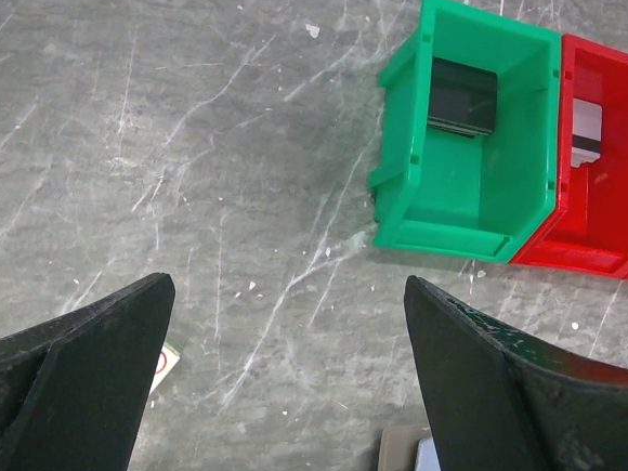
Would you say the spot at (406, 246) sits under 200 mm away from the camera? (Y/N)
N.
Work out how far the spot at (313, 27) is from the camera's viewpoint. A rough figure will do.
363 mm.
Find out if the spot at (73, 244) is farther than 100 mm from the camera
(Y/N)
Y.
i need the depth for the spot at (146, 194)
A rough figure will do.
316 mm.
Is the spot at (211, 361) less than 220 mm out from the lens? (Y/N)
N.
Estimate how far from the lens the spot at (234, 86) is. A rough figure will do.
341 mm.
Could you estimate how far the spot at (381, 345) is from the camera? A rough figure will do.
353 mm.
